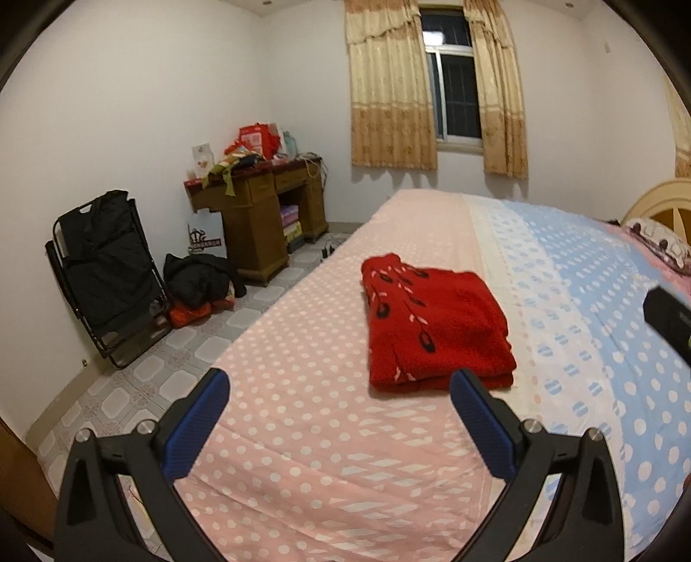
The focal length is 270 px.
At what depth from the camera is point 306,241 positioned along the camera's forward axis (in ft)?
8.169

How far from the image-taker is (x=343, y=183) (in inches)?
96.48

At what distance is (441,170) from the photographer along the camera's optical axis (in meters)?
2.058

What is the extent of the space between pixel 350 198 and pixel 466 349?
244.9cm

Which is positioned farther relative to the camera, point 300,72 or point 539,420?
point 300,72

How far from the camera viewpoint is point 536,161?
161.9cm

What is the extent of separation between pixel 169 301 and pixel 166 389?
0.581 meters

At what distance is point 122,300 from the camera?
1.124 m

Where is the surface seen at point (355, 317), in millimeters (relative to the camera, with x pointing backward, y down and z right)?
(-414, 35, 28)

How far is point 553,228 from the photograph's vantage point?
0.783m

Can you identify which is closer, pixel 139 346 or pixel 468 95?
pixel 139 346

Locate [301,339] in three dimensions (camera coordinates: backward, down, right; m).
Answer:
(-0.375, 0.064, -0.052)

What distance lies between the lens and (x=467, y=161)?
75.51 inches

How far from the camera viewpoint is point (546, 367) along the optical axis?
0.282 m

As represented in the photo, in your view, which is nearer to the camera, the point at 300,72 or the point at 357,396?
the point at 357,396

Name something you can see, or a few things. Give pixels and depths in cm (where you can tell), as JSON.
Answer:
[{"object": "folded black chair", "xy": [108, 276]}, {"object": "tiled floor", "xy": [173, 359], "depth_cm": 126.7}, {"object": "cluttered wooden desk", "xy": [263, 207], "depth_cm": 167.9}, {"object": "white bag", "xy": [206, 238], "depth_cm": 174.7}, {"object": "garment", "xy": [435, 322], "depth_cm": 31.1}]

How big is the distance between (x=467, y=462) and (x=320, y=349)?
9.21 inches

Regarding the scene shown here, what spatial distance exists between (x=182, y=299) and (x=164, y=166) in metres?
0.966
